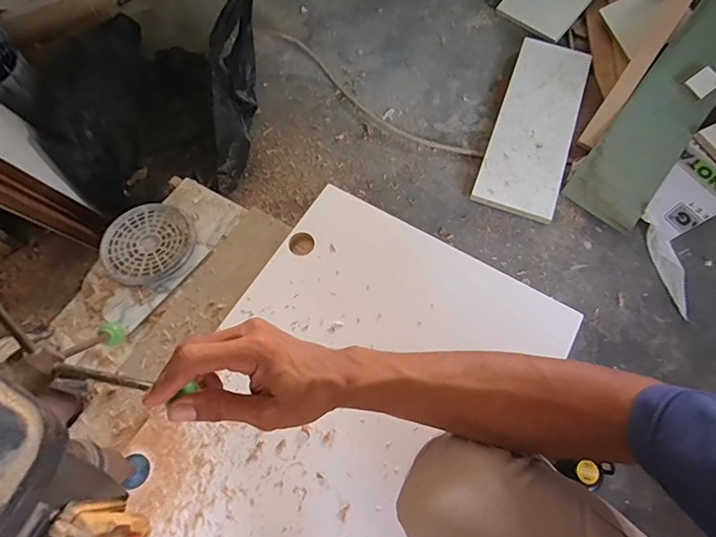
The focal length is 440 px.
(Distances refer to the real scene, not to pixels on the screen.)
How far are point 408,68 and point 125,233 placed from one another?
763mm

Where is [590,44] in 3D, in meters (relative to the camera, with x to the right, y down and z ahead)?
(0.584, -0.563, 1.067)

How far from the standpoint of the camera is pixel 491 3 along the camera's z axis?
1.127m

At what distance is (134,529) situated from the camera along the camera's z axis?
0.284 m

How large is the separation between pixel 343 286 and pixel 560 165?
609mm

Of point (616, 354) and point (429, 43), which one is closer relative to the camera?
point (616, 354)

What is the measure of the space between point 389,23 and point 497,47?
279 mm

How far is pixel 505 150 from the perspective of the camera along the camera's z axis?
3.038ft

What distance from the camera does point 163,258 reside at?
2.012 feet

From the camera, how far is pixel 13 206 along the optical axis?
70.1 centimetres

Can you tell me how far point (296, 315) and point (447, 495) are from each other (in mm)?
299

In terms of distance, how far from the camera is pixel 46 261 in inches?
34.30

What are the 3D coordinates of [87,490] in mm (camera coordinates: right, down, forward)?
(-174, 144, 301)

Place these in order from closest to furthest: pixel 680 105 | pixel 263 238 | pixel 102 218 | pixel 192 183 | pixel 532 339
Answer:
1. pixel 532 339
2. pixel 263 238
3. pixel 192 183
4. pixel 102 218
5. pixel 680 105

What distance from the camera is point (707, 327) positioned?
0.780m

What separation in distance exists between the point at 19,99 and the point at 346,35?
0.706 metres

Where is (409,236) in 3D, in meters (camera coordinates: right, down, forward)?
(0.070, -0.043, 0.588)

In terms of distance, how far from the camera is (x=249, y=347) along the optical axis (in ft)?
1.040

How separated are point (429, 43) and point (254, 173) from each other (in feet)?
1.845

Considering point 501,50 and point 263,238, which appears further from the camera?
point 501,50

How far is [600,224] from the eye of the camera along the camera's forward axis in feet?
2.836

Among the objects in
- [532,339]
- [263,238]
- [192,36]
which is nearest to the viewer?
[532,339]

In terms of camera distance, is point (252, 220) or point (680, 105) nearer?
point (252, 220)
